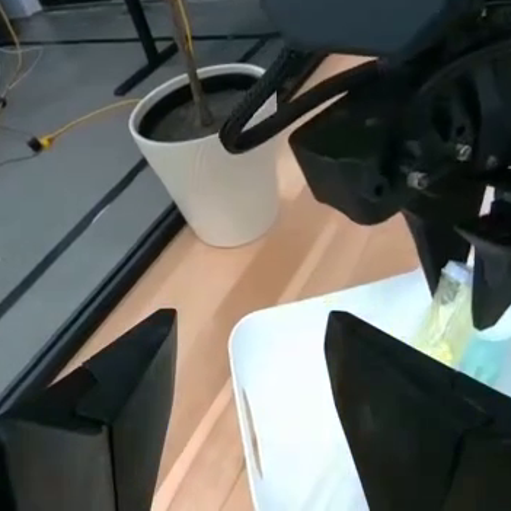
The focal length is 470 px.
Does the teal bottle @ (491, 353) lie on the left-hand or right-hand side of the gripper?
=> right
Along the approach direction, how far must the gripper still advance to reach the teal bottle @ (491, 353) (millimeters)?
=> 157 mm
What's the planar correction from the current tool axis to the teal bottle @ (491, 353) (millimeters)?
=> 164 mm right, 102 mm down
